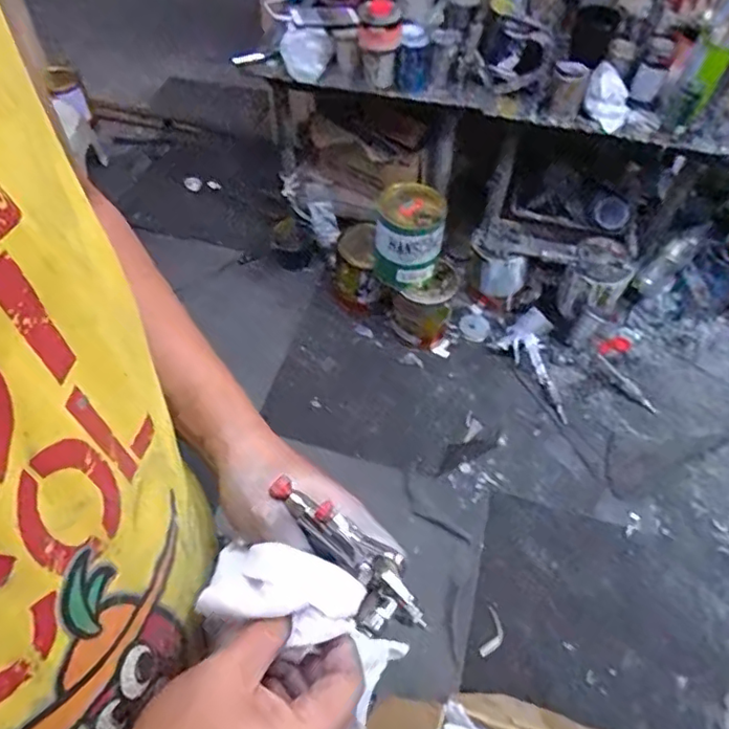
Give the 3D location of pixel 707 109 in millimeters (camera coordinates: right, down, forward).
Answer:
(822, -611, 1450)

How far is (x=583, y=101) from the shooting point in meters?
1.465

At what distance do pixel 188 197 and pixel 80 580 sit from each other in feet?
6.637

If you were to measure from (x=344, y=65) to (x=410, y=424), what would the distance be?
94.4 cm

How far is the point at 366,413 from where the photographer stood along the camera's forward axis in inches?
65.01

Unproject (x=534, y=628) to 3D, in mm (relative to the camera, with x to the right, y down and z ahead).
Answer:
(362, 562, 1287)

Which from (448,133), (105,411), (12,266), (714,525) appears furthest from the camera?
(448,133)

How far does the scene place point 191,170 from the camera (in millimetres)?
2138

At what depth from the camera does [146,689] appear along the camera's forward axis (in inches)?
12.33

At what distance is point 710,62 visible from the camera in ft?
4.521

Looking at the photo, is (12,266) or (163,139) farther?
(163,139)

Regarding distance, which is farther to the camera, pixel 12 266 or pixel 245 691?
pixel 245 691

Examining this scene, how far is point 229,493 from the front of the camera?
375mm

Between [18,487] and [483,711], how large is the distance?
999 mm

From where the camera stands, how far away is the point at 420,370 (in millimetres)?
1696

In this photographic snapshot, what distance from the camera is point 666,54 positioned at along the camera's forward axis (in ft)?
4.759

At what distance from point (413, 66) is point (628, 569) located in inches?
50.06

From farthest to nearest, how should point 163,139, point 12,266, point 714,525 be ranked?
point 163,139, point 714,525, point 12,266

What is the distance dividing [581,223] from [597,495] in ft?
2.606

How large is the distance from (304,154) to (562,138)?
783 millimetres

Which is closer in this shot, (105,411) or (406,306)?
(105,411)

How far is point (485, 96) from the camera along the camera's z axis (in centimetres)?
148.5

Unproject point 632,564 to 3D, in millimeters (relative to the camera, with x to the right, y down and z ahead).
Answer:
(612, 456, 1384)
